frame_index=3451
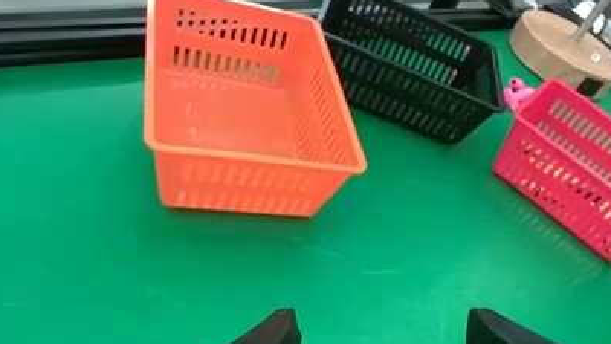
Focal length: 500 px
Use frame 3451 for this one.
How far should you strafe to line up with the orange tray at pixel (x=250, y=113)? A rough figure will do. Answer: Roughly 7 cm left.
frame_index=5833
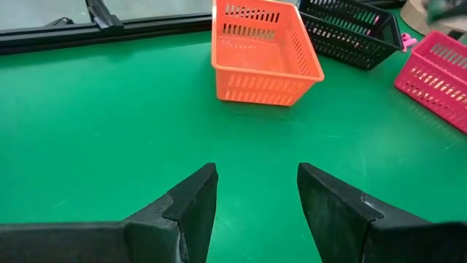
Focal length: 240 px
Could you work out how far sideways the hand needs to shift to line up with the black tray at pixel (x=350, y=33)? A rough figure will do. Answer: My estimate is 14 cm right.
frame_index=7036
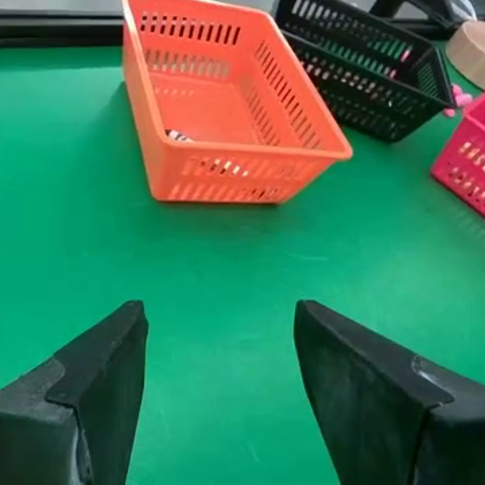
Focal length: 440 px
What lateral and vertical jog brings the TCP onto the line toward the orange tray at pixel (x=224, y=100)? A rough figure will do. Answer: Adjust 2 cm right and 5 cm up.
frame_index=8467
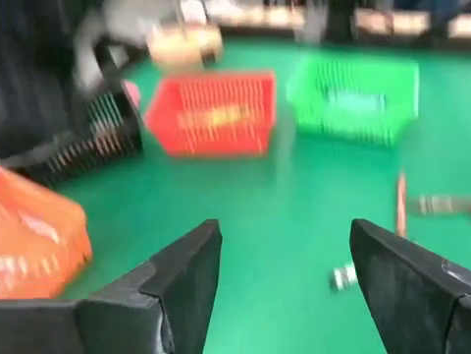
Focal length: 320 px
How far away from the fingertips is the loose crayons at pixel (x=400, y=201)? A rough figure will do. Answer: I estimate 26 cm.
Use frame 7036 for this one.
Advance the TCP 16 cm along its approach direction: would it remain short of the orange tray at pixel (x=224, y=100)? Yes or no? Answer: yes
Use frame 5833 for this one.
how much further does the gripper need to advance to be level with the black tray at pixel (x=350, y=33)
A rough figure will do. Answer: 24 cm.
